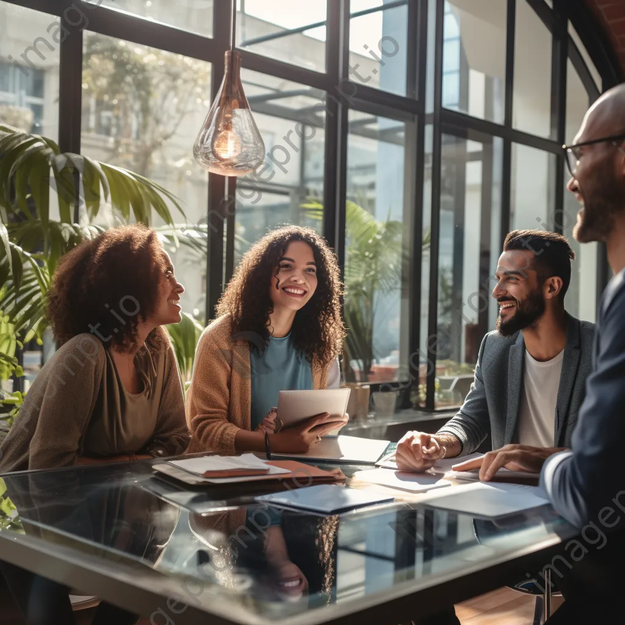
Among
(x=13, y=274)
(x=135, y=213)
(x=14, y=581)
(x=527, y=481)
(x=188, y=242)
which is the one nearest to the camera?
(x=14, y=581)

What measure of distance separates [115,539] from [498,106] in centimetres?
473

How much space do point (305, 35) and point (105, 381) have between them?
2.64 meters

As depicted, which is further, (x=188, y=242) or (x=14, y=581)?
(x=188, y=242)

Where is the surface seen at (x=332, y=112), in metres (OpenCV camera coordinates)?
(0.11, -1.12, 4.30)

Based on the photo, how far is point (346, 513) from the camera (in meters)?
1.45

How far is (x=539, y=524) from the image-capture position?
1.39 metres

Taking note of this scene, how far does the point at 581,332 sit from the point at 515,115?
3490mm

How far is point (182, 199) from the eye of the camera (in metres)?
3.67

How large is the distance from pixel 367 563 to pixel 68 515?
595 mm

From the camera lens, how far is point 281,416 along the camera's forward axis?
2.19 metres

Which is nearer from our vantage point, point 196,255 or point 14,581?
point 14,581

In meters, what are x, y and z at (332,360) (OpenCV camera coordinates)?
(0.08, 0.18, 2.92)

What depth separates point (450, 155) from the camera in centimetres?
495

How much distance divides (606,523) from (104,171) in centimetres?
218

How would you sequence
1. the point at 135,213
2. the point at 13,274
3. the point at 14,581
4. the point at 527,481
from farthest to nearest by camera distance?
the point at 135,213
the point at 13,274
the point at 527,481
the point at 14,581

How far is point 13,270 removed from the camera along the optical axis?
2346 millimetres

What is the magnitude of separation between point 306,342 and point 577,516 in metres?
1.61

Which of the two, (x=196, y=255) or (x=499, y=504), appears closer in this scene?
(x=499, y=504)

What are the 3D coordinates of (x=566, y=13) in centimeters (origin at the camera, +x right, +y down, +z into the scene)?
(195, -229, 588)

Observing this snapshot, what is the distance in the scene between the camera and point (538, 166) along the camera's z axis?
18.9 ft

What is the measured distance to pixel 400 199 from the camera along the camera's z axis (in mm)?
4730

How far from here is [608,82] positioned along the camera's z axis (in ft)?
20.6
